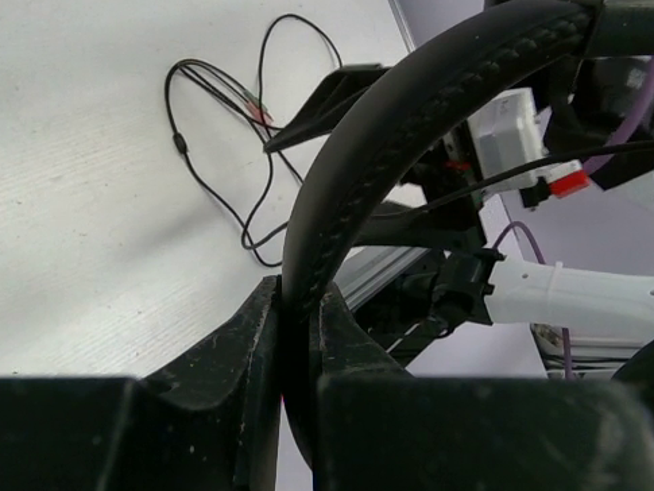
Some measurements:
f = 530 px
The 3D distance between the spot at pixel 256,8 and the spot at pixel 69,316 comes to 40.4 cm.
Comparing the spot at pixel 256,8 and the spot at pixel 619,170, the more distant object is the spot at pixel 256,8.
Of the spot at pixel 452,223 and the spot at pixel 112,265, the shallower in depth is the spot at pixel 452,223.
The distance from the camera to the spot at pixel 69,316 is 45.2 cm.
